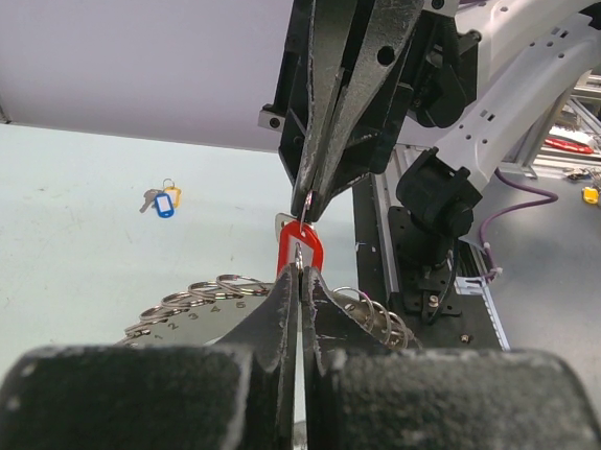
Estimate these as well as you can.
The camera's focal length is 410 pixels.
please estimate depth for the spot at (354, 162)
(in millimeters) Digits only.
222
Tell me how much more distant the spot at (134, 31) is than the spot at (518, 314). (in millimeters) Digits only.
199
Depth of the spot at (587, 89) minus depth of the spot at (310, 57) (millimeters)? Digits only.
868
Check if the spot at (313, 216) is closer to camera than the spot at (596, 108). Return a boolean.
True
The spot at (310, 57) to the spot at (518, 314), how far (millimeters)? Digits only.
454
